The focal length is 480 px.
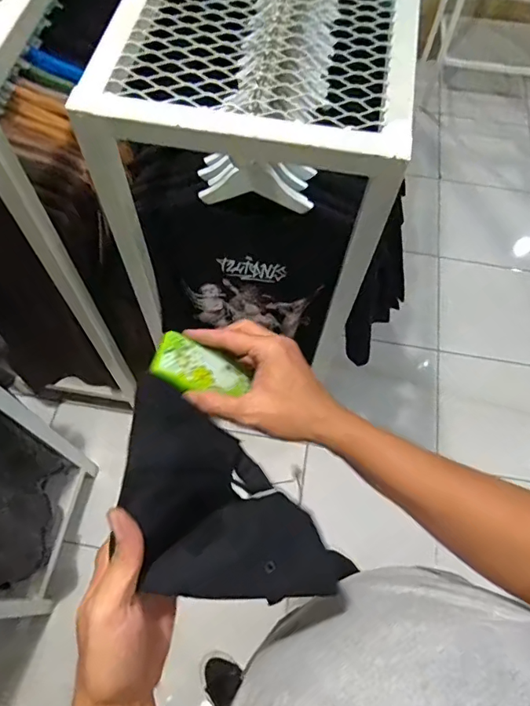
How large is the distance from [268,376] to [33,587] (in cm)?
106.4

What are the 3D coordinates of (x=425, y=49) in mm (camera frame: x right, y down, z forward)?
(669, -1269, 2043)

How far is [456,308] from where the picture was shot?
1.70 metres

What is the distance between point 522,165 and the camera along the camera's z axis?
200.3 cm

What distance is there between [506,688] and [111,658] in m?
0.21

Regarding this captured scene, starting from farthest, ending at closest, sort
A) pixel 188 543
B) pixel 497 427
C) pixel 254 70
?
pixel 497 427 > pixel 254 70 > pixel 188 543

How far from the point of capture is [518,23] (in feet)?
6.56

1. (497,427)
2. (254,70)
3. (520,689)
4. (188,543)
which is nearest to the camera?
(520,689)

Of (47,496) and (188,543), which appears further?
(47,496)

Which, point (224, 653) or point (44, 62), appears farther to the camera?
point (224, 653)

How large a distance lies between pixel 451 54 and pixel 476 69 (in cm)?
13.3

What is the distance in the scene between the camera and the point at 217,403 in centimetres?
41.4

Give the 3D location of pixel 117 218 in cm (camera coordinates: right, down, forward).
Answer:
(-22.1, -20.1, 71.9)

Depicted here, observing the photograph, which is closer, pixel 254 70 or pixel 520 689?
pixel 520 689

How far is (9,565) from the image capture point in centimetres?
100.3

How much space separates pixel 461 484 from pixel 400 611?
0.11 meters

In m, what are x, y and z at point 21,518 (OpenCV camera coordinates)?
(-0.516, 0.350, 1.012)

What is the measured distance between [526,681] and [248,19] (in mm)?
729

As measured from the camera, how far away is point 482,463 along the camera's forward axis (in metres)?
1.55

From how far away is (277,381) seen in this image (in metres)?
0.41

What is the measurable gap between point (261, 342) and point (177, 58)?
40.7 cm

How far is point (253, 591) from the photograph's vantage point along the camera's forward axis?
325 millimetres

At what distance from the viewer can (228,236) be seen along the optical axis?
87.9 cm
